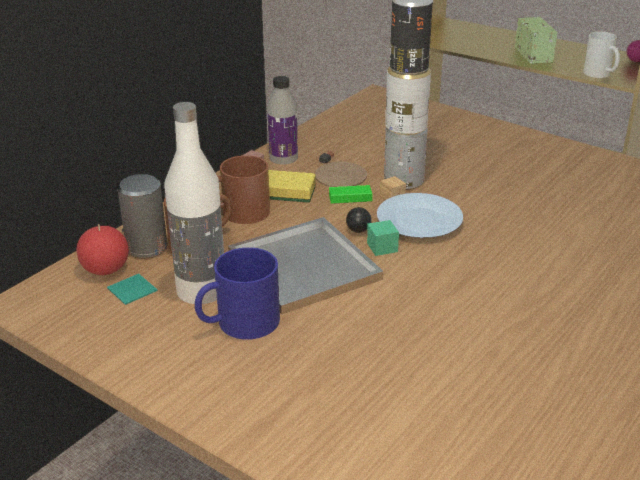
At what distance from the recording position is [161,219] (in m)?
1.408

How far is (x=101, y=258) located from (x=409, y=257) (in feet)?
1.573

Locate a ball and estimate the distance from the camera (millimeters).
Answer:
[358,219], 1461 millimeters

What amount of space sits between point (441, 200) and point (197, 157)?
0.504 metres

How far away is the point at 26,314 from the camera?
4.283ft

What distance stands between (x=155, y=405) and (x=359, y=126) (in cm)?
87.3

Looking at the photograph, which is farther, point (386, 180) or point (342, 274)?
point (386, 180)

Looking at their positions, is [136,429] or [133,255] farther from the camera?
[136,429]

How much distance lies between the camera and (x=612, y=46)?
229.8cm

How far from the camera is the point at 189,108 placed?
1.188 meters

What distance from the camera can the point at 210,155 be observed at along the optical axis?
2161 millimetres

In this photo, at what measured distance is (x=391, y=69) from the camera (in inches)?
59.57

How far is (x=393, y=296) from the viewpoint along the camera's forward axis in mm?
1338

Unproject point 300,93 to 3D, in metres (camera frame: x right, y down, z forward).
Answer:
(-0.084, -0.628, 3.824)

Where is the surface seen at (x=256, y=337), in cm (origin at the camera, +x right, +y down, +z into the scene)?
(-8.9, 13.7, 125.4)

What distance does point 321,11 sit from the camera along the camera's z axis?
473.6 cm

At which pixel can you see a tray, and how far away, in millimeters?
(314, 263), 1408 millimeters

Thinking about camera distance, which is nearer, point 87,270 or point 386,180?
point 87,270

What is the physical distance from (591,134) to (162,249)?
2463 millimetres
